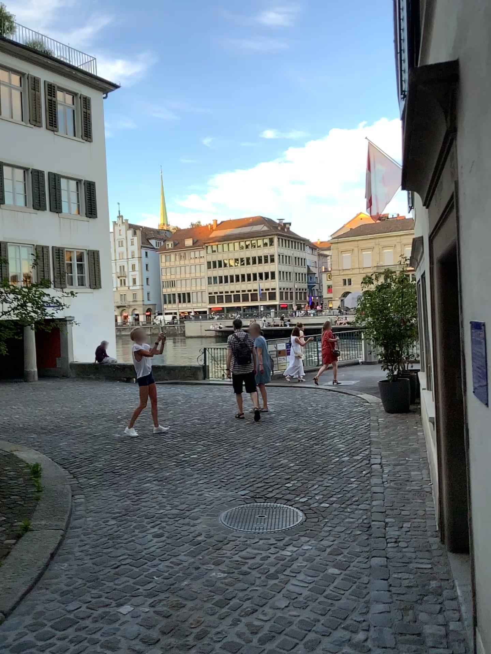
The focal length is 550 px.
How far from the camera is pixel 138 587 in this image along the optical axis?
10.8ft

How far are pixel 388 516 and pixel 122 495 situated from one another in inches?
92.3

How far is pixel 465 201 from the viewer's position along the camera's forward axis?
2049mm

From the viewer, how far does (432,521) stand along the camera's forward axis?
4250 mm

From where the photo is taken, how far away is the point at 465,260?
207cm

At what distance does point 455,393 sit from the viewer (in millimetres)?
3547

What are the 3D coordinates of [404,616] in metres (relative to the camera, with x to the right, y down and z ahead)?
(0.86, 1.60, 2.96)

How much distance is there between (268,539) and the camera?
157 inches

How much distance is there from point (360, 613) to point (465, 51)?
277 centimetres

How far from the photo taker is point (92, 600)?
3.15m

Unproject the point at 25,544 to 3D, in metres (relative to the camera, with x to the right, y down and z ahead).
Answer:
(-1.53, 1.57, 3.81)

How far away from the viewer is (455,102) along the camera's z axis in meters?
2.05

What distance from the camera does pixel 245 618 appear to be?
2.96 meters

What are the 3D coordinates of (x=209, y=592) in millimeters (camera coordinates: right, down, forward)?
(-205, 1615, 3230)
